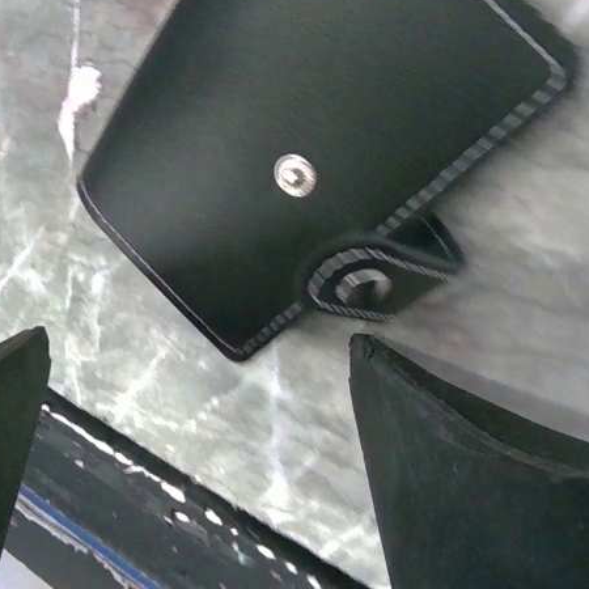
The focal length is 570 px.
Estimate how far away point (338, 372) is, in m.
0.16
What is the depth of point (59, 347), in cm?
22.6
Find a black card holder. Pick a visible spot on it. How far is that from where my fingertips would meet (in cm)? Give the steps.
Where the fingertips would meet: at (195, 343), depth: about 14.9 cm
Black card holder: at (339, 79), depth: about 11.4 cm
Ahead = object depth - fingertip depth = 11.4 - 14.9 = -3.5 cm
Right of the fingertips: about 3.0 cm
Down from the fingertips: about -5.7 cm
Straight-line distance = sqrt(ahead^2 + right^2 + down^2) = sqrt((-3.5)^2 + 3.0^2 + (-5.7)^2) = 7.3 cm
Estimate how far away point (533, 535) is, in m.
0.06
